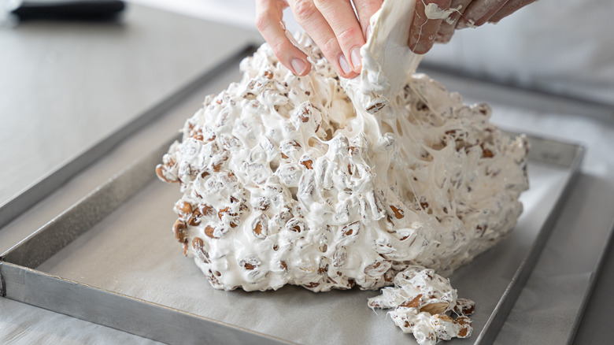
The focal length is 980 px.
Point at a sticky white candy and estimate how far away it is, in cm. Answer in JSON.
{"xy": [336, 180], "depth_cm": 72.6}
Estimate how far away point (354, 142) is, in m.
0.73
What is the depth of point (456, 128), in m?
0.82
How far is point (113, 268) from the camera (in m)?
0.79
